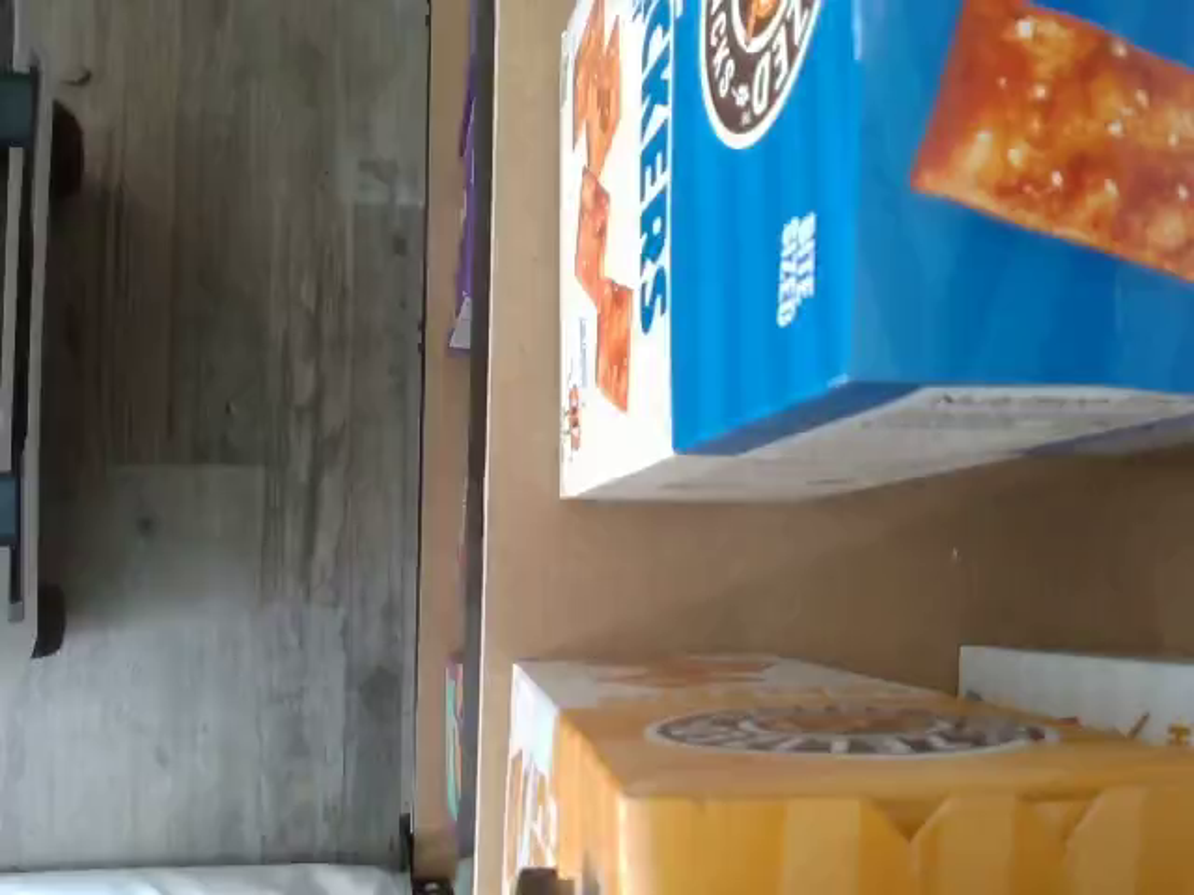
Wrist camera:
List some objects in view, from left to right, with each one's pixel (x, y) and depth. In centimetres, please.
gray metal cart: [40, 142]; 71.9 cm
blue cracker box: [810, 247]; 13.6 cm

